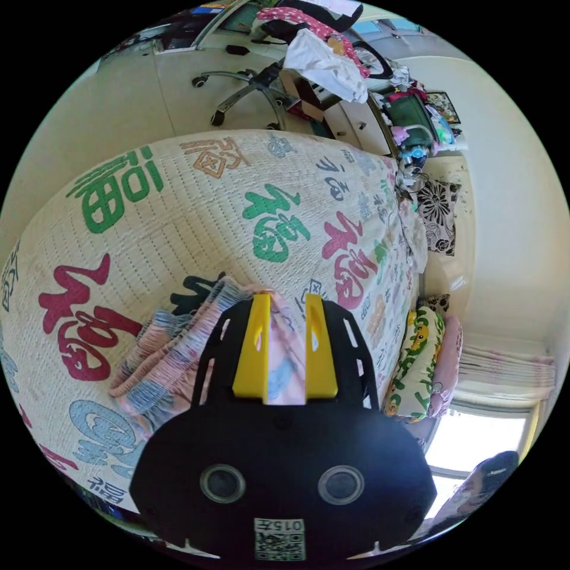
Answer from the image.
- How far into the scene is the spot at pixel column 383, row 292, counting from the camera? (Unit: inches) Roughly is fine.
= 19
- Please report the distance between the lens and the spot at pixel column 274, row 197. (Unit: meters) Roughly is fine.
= 0.18
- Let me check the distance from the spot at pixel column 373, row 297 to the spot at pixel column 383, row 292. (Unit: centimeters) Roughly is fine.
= 10
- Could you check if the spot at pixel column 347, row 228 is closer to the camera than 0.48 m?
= Yes.
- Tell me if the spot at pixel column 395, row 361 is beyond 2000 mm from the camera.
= No.
